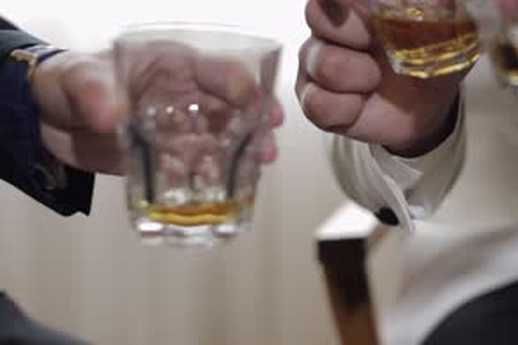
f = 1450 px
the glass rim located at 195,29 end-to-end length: 0.084 m
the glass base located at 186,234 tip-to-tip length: 0.057 m
